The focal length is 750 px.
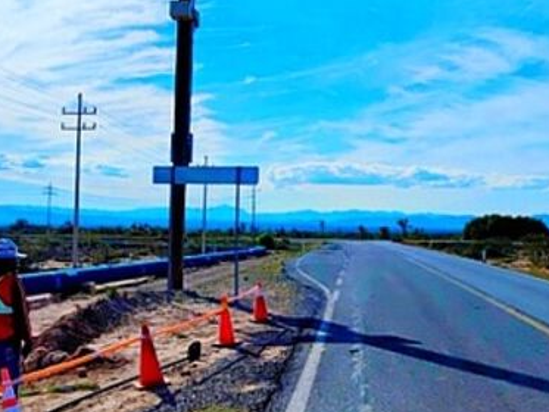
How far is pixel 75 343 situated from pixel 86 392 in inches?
203

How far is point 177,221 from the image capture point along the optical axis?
20869 millimetres

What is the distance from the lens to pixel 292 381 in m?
8.68

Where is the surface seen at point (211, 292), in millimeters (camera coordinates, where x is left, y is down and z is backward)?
(1874, 2547, -22348)

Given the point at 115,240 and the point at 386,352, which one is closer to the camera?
the point at 386,352

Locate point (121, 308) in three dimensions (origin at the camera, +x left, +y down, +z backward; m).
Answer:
(3.45, 2.30, -17.01)

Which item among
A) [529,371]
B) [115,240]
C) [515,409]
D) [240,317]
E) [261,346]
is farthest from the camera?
[115,240]

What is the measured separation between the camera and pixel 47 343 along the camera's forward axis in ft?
41.9

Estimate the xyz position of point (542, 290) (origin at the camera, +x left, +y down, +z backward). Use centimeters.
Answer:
(-806, 255, -2277)

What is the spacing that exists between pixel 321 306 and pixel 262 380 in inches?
338

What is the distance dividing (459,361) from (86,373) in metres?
4.89

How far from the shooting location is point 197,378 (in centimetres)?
896

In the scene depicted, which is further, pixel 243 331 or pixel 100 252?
pixel 100 252

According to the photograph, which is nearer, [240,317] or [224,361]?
[224,361]

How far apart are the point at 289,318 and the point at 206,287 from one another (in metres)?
9.53

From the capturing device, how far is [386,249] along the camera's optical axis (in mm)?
65972

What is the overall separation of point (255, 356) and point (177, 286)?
11.1 meters

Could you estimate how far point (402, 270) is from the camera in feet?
106

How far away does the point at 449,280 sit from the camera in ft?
85.3

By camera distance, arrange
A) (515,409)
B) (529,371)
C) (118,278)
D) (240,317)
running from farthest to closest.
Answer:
(118,278)
(240,317)
(529,371)
(515,409)

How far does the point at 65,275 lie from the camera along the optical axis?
957 inches

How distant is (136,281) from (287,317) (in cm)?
1429

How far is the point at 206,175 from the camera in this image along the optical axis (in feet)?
57.8
